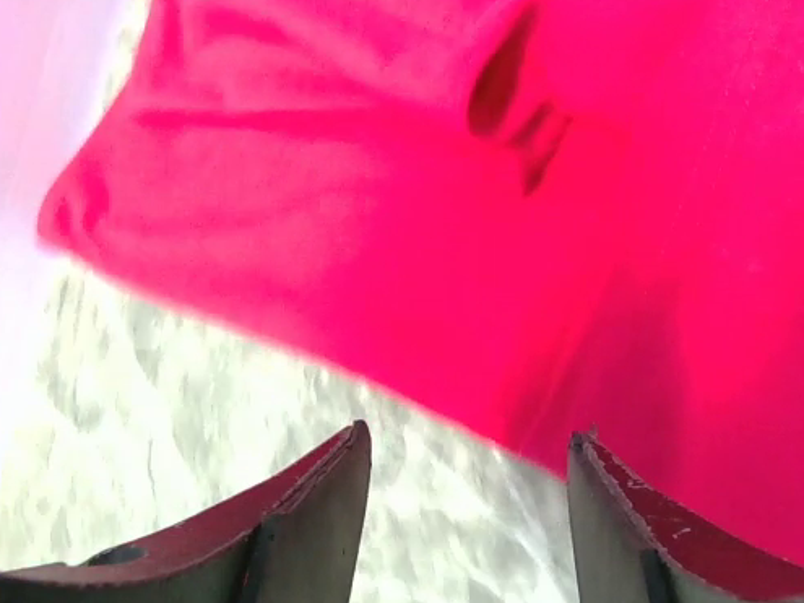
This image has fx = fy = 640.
### What is the depth gap between the gripper fingertips and the red cloth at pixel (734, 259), along the approach direction only?
A: 39.7 centimeters
B: 11.7 centimeters
C: 21.5 centimeters
D: 6.3 centimeters
D: 6.3 centimeters

### Is the red cloth rightward of where the gripper currently is?
A: Yes
B: No
A: Yes

